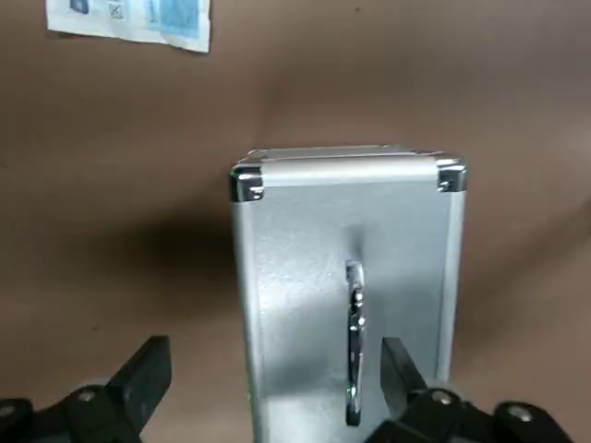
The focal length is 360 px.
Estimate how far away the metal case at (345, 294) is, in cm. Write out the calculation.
Actual size ≈ 15.2 cm
Opposite edges: (242, 298), (455, 291)
Size in the image = sqrt((455 - 242)^2 + (298 - 291)^2) = 213 px
Distance = focal length * actual size / size in the image = 360 * 15.2 / 213 = 25.7 cm
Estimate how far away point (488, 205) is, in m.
0.403
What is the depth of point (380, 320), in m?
0.261
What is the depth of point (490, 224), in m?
0.410
